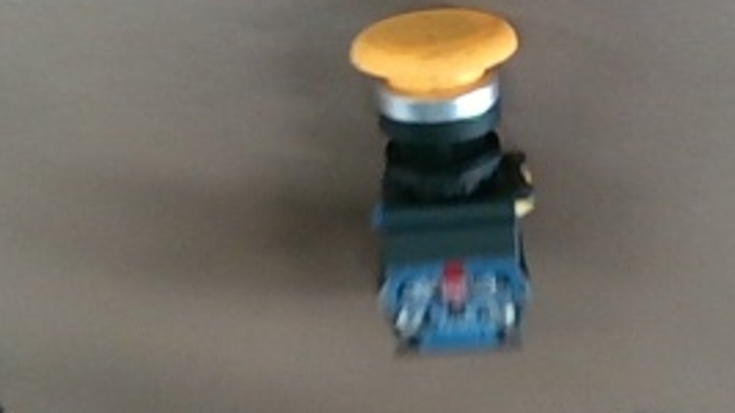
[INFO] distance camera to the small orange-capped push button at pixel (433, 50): 23.7 centimeters.
